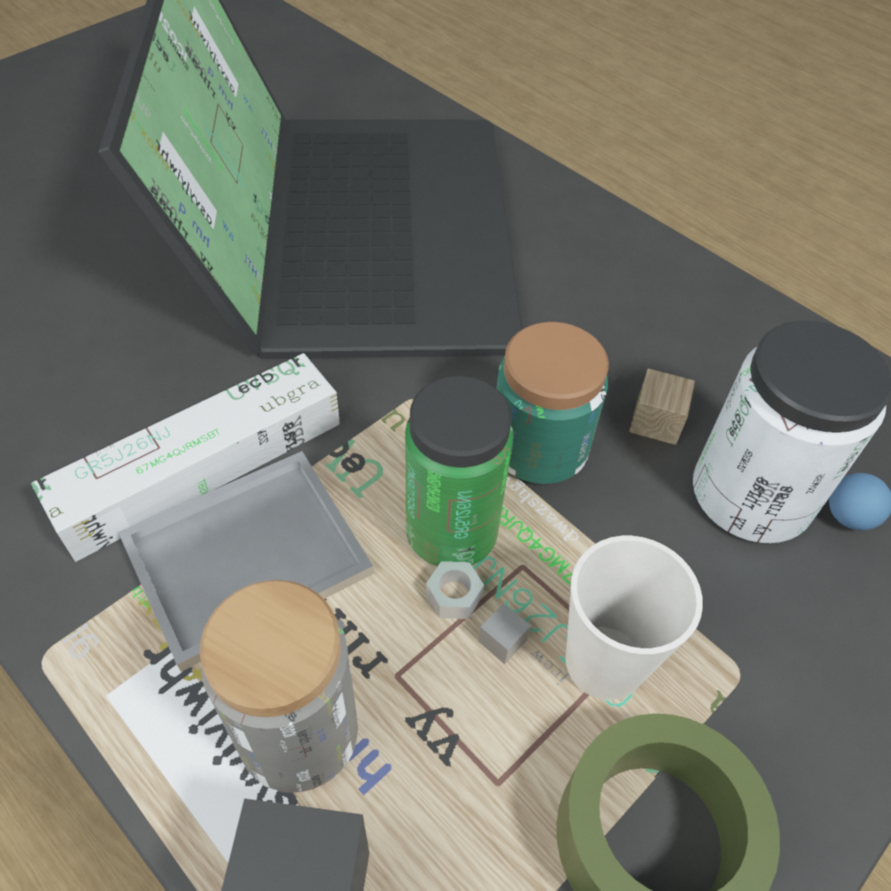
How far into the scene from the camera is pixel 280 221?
0.769 m

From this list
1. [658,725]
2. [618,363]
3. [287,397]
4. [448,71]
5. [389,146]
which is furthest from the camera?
[448,71]

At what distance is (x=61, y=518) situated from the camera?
0.547 metres

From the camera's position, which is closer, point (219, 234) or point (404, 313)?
point (219, 234)

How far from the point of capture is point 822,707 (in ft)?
1.739

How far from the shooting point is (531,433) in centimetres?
57.3

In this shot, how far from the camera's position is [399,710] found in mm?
520

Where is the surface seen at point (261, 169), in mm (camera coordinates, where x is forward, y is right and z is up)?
(767, -164, 246)

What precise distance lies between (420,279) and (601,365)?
22.8cm

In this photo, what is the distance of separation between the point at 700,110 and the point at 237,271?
2.145m

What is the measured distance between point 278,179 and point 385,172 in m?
0.100

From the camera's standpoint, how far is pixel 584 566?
0.482 metres

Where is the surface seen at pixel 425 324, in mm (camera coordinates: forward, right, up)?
(698, -16, 98)

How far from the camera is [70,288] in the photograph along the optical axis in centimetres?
72.7

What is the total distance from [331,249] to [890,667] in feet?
1.745

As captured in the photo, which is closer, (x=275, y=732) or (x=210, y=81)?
(x=275, y=732)

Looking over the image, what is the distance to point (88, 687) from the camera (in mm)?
522
